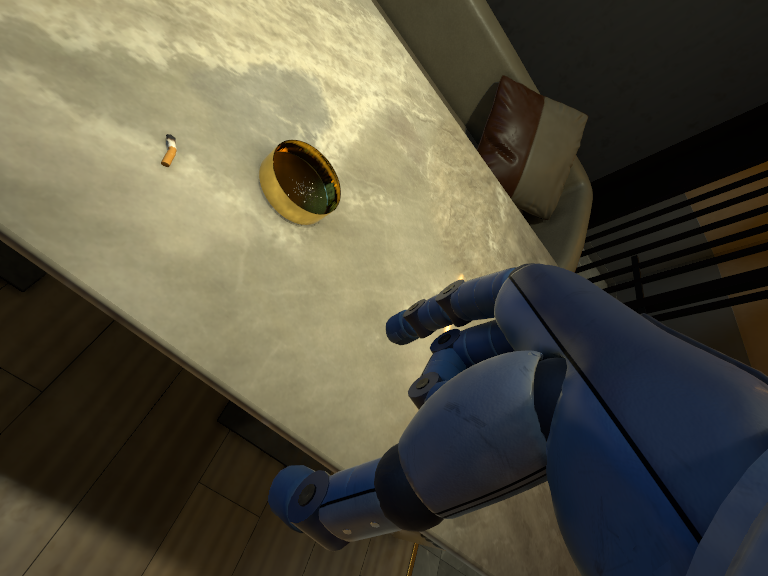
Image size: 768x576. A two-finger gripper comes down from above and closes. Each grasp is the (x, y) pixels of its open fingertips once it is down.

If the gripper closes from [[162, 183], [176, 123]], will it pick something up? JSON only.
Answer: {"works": true}

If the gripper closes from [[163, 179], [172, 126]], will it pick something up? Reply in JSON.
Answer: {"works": true}

